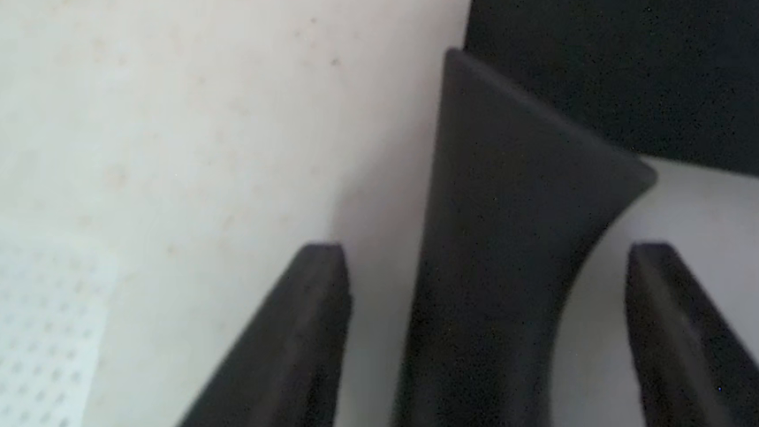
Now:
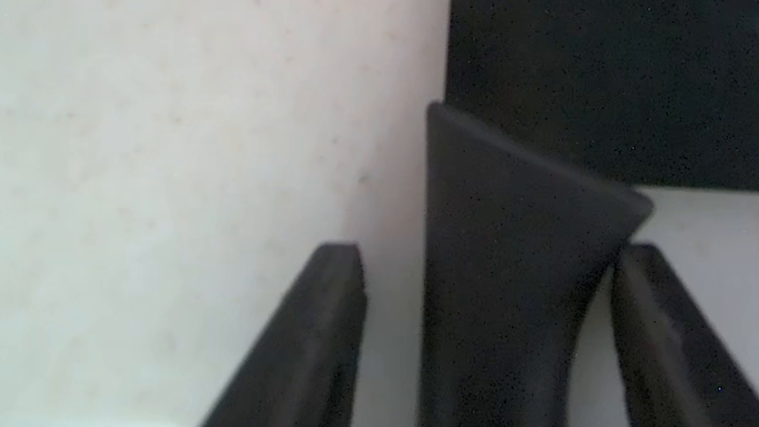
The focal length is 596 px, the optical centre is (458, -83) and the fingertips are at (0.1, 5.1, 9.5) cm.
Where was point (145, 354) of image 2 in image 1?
[95, 182]
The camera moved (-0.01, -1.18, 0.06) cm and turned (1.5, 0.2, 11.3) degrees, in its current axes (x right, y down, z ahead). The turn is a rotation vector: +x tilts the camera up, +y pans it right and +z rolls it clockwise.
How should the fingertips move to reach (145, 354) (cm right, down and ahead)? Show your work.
Match in image 1: (95, 182)
Lens distortion: small, but non-square pixels can throw off triangulation
Depth: about 9.5 cm
Right of the camera: about -5.0 cm
Down from the camera: about 6.5 cm
Offset = (right, down, depth) - fingertips = (-5.0, 6.5, 9.5) - (0.1, 5.1, 9.5) = (-5.1, 1.4, 0.0) cm
Between the fingers? no
